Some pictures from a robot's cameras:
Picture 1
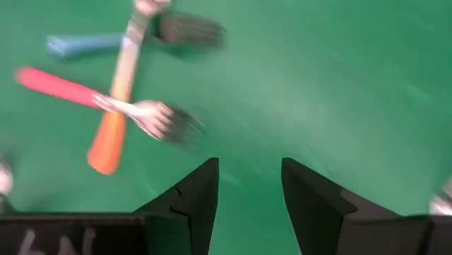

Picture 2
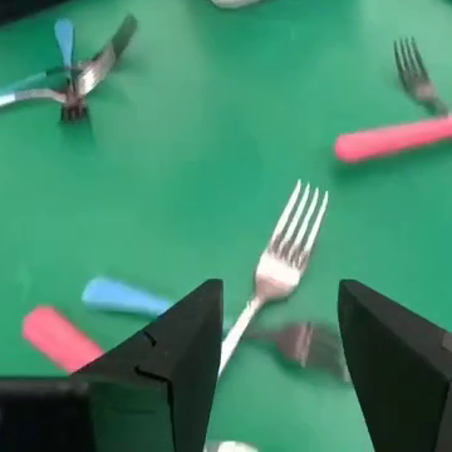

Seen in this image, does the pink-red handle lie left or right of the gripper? right
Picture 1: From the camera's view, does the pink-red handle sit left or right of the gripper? left
